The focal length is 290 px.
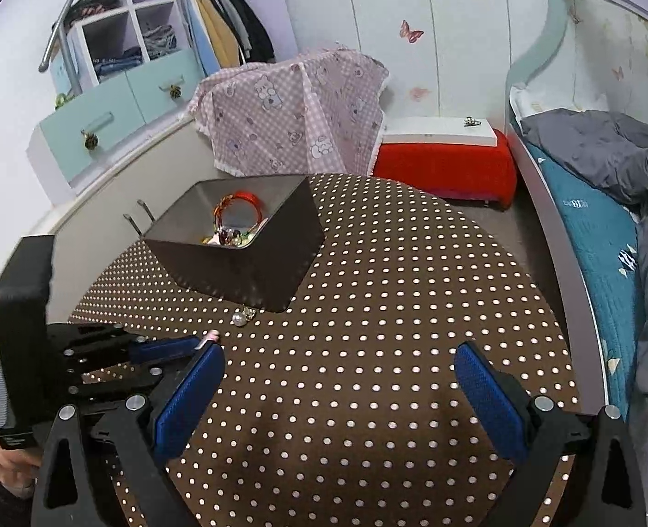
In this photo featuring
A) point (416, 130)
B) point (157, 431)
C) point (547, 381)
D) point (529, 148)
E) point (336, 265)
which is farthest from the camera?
point (416, 130)

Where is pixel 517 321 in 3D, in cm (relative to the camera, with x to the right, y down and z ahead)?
(13.3, 4.1, 16.1)

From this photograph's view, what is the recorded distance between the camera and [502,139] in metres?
1.131

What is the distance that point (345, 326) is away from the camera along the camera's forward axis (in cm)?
19.6

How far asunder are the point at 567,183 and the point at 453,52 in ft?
2.931

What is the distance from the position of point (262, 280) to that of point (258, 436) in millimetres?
104

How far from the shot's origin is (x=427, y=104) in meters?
1.291

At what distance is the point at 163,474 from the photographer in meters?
0.043

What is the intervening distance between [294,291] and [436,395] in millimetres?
134

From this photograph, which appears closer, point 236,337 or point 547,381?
point 547,381

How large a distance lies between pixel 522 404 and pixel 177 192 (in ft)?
3.495

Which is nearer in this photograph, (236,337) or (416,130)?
(236,337)

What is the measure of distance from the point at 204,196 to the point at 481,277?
0.283 meters

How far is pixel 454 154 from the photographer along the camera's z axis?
1.121m

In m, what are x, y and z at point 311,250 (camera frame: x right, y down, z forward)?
(-0.010, -0.011, 0.247)

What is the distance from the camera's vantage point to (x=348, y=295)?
0.215m

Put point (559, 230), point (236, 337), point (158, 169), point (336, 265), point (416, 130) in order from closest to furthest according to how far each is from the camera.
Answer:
point (236, 337) < point (336, 265) < point (559, 230) < point (158, 169) < point (416, 130)

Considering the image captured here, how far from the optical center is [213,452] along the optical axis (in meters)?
0.146

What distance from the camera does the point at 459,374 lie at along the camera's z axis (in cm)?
10.3

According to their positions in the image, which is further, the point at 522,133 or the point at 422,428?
the point at 522,133

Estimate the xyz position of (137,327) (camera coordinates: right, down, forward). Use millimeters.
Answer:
(-193, 66, 244)

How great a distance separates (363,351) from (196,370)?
11.7 centimetres

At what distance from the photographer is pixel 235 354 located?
0.653 feet
